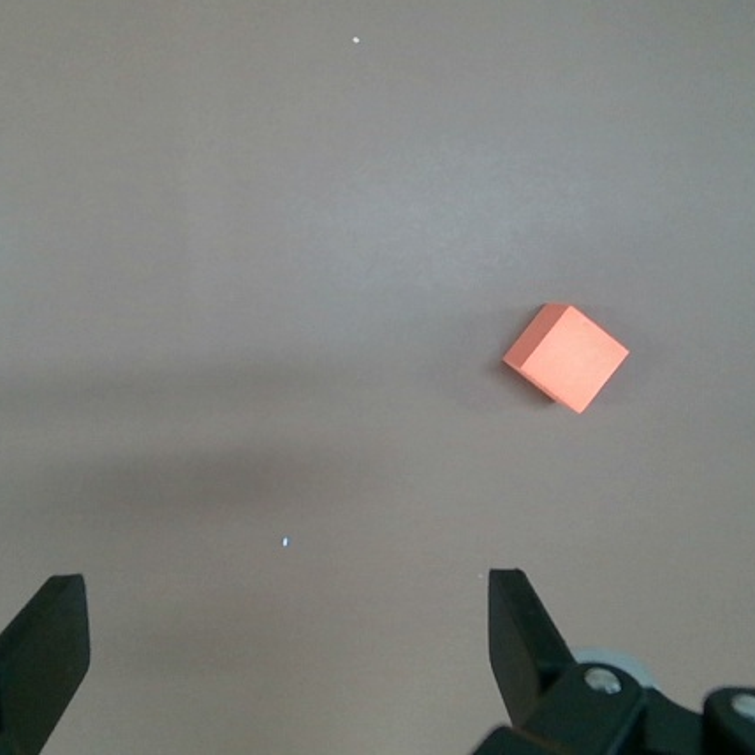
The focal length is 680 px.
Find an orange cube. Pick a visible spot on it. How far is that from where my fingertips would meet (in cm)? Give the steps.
Where the fingertips would meet: pixel (288, 583), depth ≈ 16.4 cm
Orange cube: pixel (567, 356), depth ≈ 51.7 cm
Ahead = object depth - fingertip depth = 51.7 - 16.4 = 35.3 cm
Right of the fingertips ≈ 18.9 cm
Down from the fingertips ≈ -4.4 cm
Total distance = sqrt(ahead^2 + right^2 + down^2) = sqrt(35.3^2 + 18.9^2 + (-4.4)^2) = 40.3 cm
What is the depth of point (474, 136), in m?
0.564
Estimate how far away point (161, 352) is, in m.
0.580
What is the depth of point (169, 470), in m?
0.588
